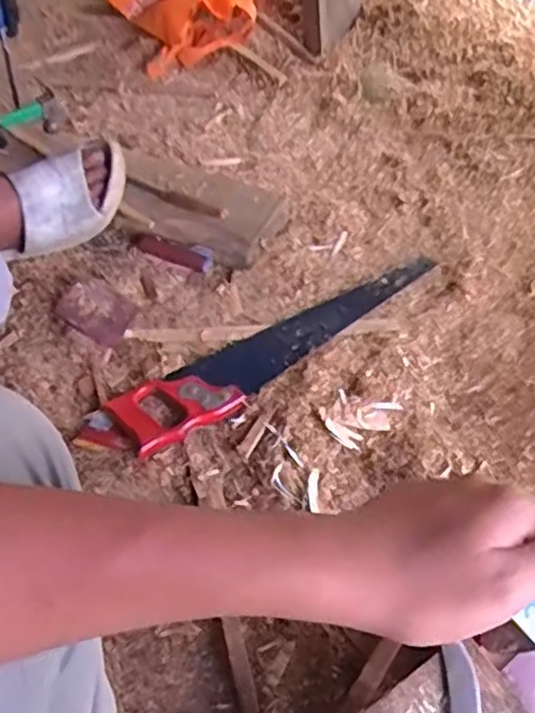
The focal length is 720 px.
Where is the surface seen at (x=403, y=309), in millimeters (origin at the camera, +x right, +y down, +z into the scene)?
(172, -59, 900)

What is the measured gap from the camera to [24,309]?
96.5 centimetres

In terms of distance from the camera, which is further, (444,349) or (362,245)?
(362,245)

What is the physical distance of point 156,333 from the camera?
89.2cm

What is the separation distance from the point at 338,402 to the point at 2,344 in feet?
1.428

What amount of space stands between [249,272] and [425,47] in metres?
0.536

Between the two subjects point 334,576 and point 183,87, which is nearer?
point 334,576

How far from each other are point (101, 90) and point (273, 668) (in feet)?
3.196

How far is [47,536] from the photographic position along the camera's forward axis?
0.288 metres

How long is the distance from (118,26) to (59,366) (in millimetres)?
809

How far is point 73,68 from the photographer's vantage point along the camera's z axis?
1267 mm

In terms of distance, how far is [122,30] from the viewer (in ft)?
4.542

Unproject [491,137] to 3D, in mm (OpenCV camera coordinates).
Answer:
(337, -330, 1067)

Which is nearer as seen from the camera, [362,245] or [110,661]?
[110,661]

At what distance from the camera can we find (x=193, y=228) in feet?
3.160

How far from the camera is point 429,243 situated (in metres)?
0.979

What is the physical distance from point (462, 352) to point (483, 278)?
4.81 inches

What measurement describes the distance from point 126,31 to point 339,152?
1.794 ft

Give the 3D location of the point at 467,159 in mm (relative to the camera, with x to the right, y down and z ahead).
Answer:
(296, -293, 1053)

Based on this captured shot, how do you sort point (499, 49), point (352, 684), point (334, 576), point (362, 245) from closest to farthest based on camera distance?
point (334, 576)
point (352, 684)
point (362, 245)
point (499, 49)

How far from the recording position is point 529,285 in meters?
0.912

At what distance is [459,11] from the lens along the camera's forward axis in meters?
1.182

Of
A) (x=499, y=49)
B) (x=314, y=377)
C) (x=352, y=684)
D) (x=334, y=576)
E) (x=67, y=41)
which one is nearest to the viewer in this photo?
(x=334, y=576)
